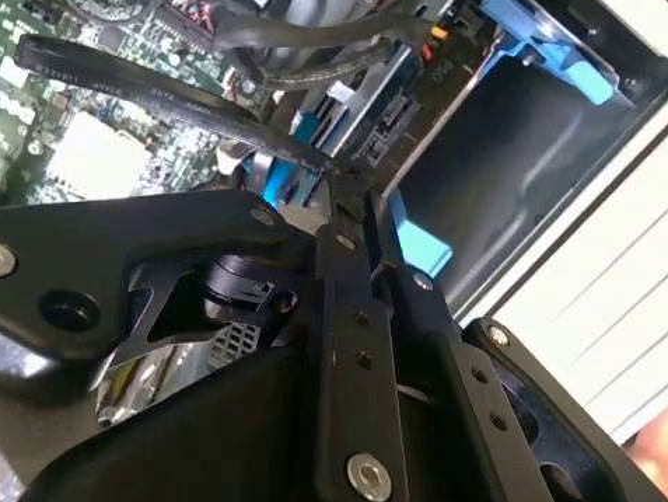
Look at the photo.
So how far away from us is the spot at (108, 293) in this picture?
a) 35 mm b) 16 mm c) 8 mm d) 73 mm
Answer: d
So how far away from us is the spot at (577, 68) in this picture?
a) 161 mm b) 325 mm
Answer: a
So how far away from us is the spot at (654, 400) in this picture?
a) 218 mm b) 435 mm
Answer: b
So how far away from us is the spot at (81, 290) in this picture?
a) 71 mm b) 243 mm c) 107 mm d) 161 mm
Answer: a
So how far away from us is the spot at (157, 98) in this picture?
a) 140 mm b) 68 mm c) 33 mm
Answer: a
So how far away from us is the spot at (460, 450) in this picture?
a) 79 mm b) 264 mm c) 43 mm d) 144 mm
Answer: a
